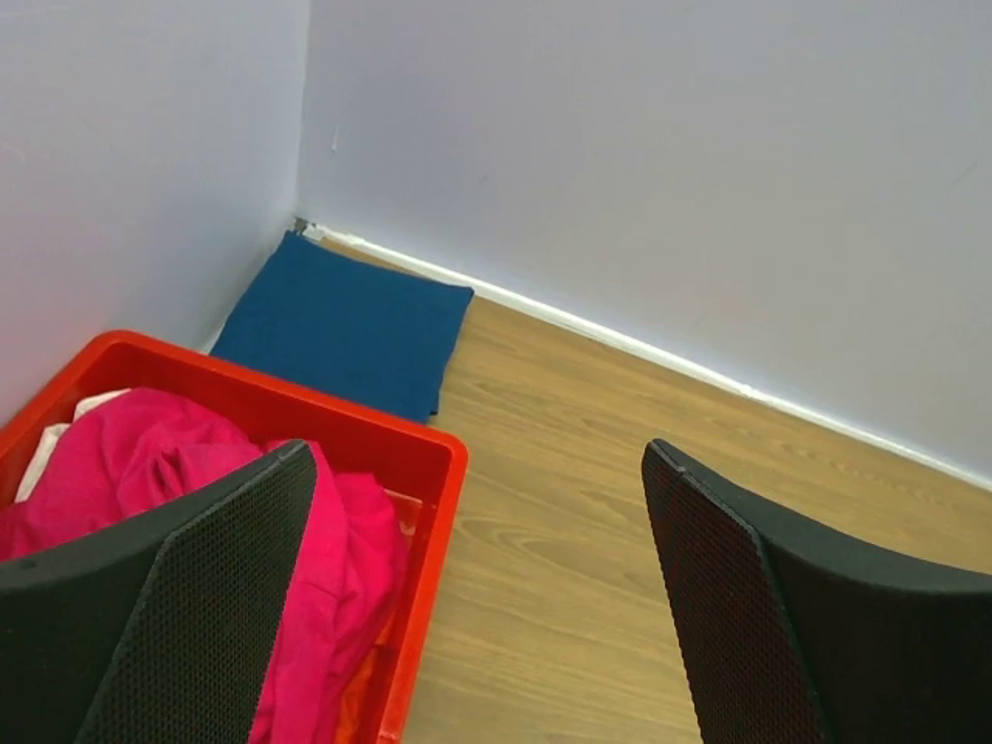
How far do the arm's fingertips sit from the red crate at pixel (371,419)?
approx 13.5 inches
